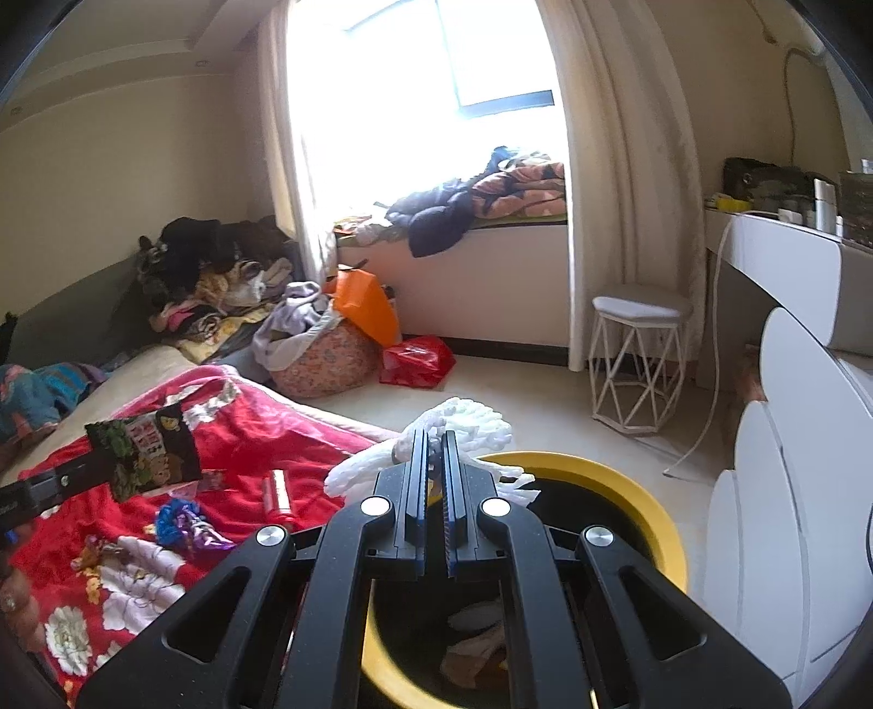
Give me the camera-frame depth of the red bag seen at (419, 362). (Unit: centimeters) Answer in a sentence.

The red bag seen at (419, 362) sits 154 centimetres from the camera.

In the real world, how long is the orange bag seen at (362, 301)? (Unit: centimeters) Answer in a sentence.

A ruler laid along the orange bag seen at (362, 301) would read about 40 centimetres.

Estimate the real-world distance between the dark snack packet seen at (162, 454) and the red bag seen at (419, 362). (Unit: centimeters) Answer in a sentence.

The straight-line distance between the dark snack packet seen at (162, 454) and the red bag seen at (419, 362) is 141 centimetres.

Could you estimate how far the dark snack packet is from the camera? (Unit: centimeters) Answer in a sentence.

In this image, the depth of the dark snack packet is roughly 13 centimetres.

